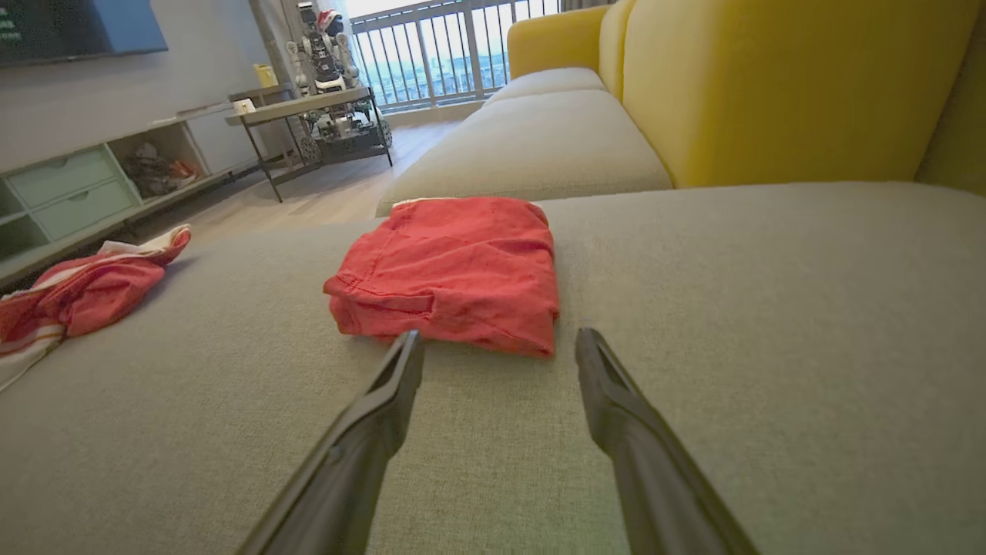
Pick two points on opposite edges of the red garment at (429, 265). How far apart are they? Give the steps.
Actual size ≈ 16.0 cm
Opposite edges: (346, 256), (555, 281)
Size in the image = √((555 − 346)² + (281 − 256)²) = 210 px
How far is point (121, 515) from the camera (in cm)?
21.2
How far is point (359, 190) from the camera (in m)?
2.116
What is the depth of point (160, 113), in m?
2.311
